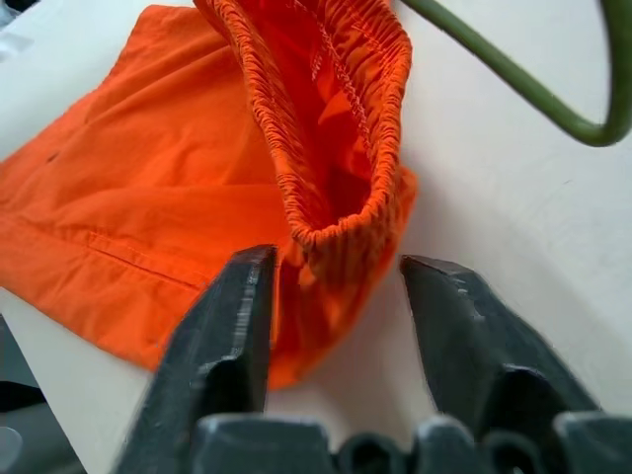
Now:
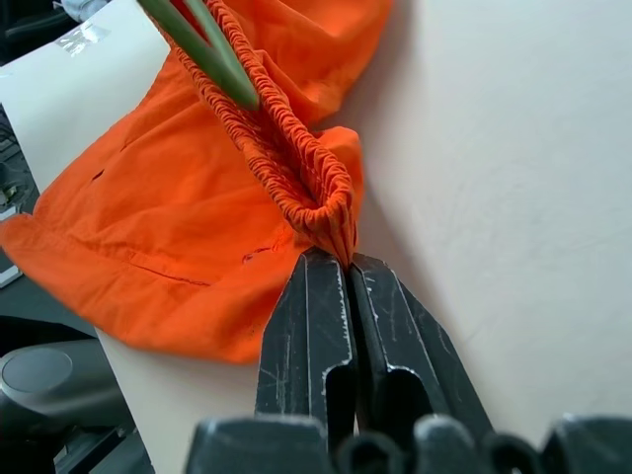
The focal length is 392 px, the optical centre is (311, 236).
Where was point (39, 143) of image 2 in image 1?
out of view
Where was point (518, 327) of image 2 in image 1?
out of view
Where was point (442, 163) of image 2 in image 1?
[521, 171]
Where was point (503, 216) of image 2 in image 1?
[619, 231]
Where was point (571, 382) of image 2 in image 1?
out of view
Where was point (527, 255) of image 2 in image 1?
out of view
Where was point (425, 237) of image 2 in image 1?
[528, 262]
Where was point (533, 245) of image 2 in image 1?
out of view
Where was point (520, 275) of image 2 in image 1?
out of view
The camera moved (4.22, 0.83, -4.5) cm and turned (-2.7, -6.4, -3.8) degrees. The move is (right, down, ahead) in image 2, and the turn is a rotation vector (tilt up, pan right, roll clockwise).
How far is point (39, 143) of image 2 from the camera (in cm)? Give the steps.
Same point in image 1: out of view, so can't triangulate
Depth ≈ 37.1 cm
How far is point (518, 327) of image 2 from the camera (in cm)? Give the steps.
Same point in image 1: out of view, so can't triangulate
Depth ≈ 14.6 cm
